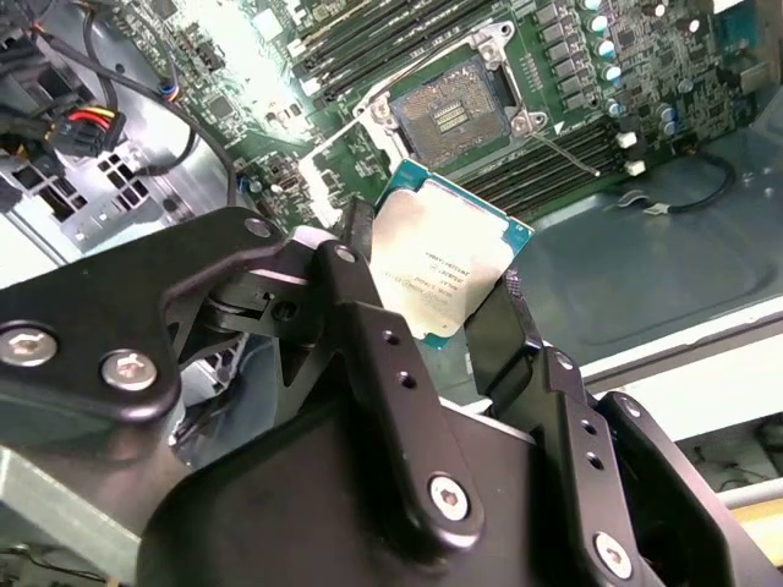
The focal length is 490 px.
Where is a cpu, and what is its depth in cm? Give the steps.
Location: (447, 262)
Edges: (372, 223), (490, 292)
Size in pixels = sqrt((490 - 372)^2 + (292 - 223)^2) = 137 px
True size ≈ 4.3 cm
Distance = focal length * true size / size in pixels = 490 * 4.3 / 137 = 15.4 cm
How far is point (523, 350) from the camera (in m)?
0.127
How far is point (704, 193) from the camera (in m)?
0.270
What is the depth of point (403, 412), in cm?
7.1
